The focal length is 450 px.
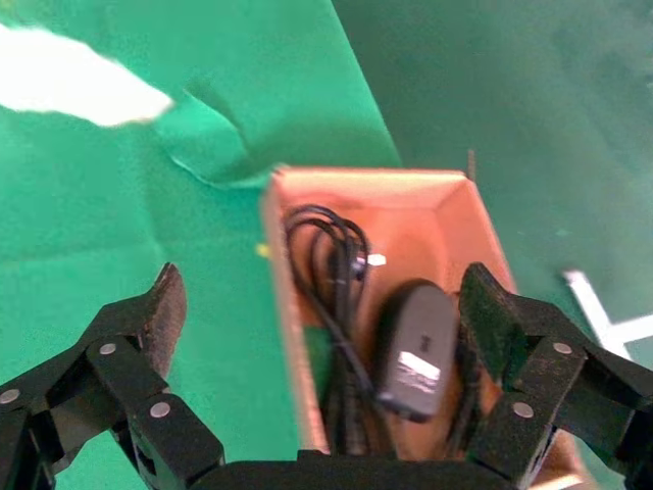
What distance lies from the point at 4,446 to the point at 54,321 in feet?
0.73

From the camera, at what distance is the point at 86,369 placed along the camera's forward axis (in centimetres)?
9.7

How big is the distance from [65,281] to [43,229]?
1.63 inches

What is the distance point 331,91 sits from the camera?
1.519 ft

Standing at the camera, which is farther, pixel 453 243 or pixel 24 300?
pixel 453 243

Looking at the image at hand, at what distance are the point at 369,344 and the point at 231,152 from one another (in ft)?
0.64

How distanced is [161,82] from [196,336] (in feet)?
0.76

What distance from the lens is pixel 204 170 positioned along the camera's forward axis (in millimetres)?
356

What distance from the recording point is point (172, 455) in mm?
71

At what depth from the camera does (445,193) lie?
40.9 cm

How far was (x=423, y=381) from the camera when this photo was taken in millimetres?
332

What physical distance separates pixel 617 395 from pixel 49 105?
386 millimetres

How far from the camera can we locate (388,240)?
39.8 cm

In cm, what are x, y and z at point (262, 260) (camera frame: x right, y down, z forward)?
(-5.0, 1.2, 34.2)

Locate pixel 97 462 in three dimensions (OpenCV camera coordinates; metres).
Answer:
(-0.131, 0.125, 0.242)

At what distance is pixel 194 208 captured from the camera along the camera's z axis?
0.34 metres

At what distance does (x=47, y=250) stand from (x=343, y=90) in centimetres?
32.4

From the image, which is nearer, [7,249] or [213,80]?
[7,249]

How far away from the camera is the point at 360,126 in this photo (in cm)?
45.6

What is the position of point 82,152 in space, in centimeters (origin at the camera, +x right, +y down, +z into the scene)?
(-18.5, -7.0, 32.2)
